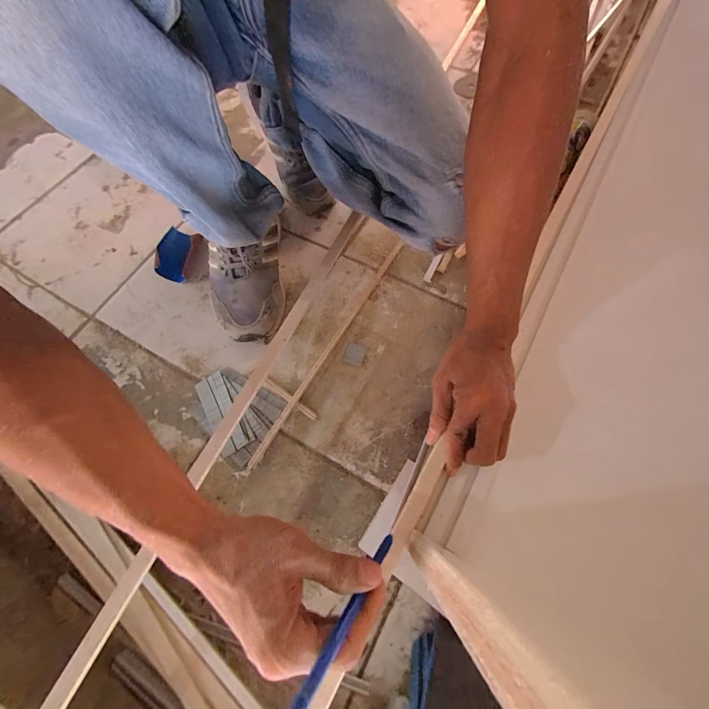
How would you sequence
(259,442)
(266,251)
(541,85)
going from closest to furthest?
1. (541,85)
2. (259,442)
3. (266,251)

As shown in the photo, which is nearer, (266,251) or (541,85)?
(541,85)

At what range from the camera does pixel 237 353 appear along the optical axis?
0.476 metres

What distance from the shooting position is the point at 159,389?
0.458m

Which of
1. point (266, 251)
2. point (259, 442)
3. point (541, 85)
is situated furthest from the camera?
point (266, 251)

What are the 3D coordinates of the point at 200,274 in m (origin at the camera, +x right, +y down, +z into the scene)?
(-0.263, -0.137, 0.528)

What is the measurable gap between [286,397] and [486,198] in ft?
1.125

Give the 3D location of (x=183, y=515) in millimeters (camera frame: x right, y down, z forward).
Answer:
(-120, 113, 217)

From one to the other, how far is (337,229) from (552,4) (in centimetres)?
40.2

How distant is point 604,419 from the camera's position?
57.5 cm

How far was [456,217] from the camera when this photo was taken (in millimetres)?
326

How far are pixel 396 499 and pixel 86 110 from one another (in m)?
0.431

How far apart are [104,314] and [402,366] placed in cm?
49.3

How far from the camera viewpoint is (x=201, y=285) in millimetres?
525

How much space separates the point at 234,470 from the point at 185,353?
196 mm

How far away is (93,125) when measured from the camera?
0.603 ft

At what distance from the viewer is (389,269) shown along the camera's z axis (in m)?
0.522

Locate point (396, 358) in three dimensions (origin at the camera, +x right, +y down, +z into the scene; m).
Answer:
(0.062, 0.005, 0.463)

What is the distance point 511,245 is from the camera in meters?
0.279

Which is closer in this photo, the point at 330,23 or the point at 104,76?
the point at 104,76

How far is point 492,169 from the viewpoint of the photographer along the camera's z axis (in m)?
0.264

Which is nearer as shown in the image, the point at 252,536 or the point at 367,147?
the point at 252,536

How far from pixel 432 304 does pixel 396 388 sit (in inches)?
6.10
